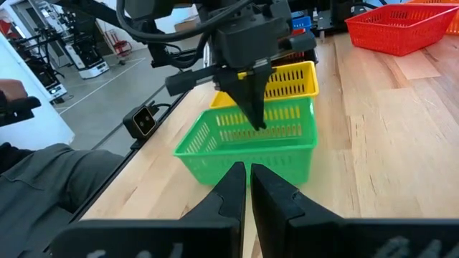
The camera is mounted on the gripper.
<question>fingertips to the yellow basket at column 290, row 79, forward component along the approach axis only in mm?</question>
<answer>It's 285 mm.</answer>
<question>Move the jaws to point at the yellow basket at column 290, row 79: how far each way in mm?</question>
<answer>Adjust 91 mm to the right and 3 mm up.</answer>
